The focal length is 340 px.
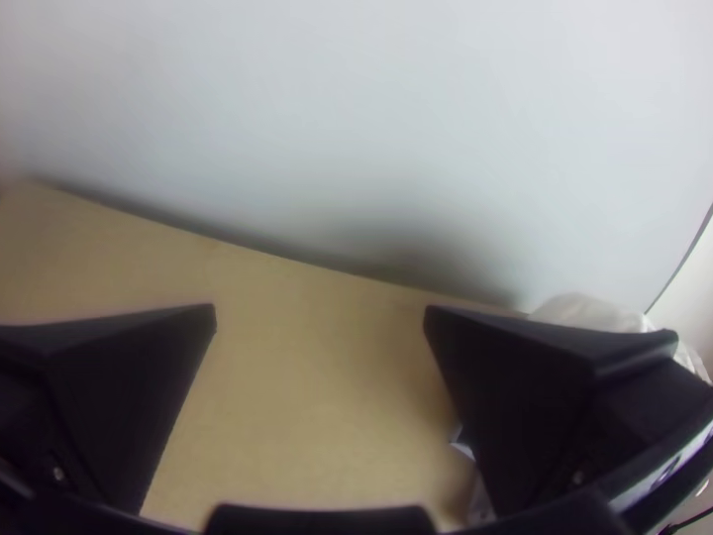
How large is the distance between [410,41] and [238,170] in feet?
1.15

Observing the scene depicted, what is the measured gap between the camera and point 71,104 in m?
0.48

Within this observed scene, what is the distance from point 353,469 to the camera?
0.957 feet

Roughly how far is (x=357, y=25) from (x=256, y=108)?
200mm

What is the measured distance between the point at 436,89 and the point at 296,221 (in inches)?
12.82

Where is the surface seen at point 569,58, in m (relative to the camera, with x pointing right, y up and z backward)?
(0.298, 0.264, -0.326)

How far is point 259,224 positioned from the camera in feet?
2.00

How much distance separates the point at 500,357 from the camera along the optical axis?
0.07 meters

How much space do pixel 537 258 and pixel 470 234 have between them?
14.2 centimetres

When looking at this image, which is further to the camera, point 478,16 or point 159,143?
point 159,143

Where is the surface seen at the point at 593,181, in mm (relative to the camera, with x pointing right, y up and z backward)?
(385, 122, -437)

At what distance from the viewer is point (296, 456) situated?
0.958 feet

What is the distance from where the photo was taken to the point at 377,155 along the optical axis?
0.48 meters

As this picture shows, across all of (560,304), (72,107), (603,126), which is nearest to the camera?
(560,304)

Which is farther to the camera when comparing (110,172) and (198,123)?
(110,172)

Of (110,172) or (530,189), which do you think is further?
(110,172)

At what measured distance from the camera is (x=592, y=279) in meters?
0.56

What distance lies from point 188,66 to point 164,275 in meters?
0.33

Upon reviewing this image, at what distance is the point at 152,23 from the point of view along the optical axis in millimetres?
364

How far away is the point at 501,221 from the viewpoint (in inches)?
20.47

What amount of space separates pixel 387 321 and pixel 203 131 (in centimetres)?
42.1

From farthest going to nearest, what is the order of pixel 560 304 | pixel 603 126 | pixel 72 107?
pixel 72 107
pixel 603 126
pixel 560 304

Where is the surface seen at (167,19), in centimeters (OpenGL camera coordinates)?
(-28.6, 37.8, -36.0)
